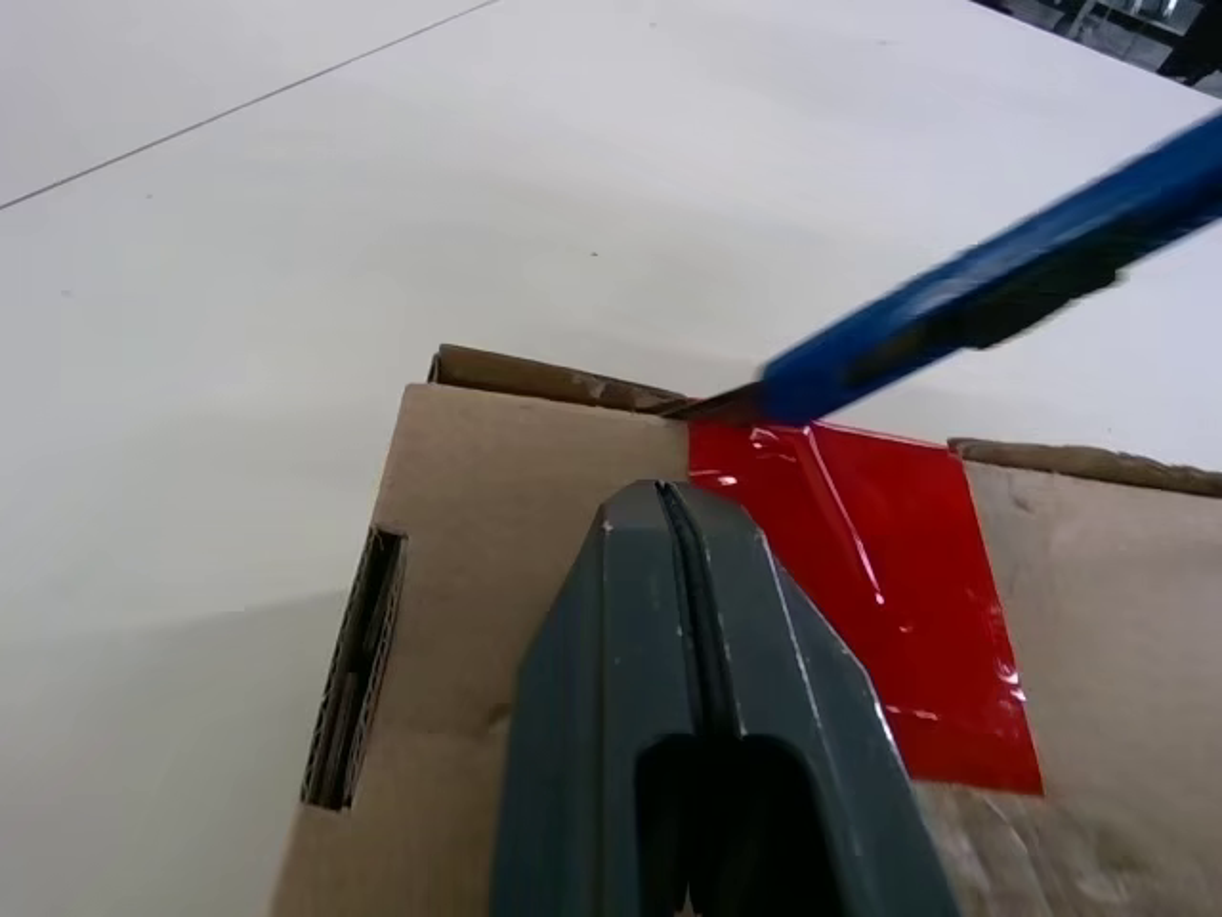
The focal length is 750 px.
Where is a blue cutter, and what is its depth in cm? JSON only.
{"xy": [1066, 253], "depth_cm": 9.7}
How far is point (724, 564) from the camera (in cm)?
7.3
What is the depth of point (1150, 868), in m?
0.090
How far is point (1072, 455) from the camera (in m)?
0.128
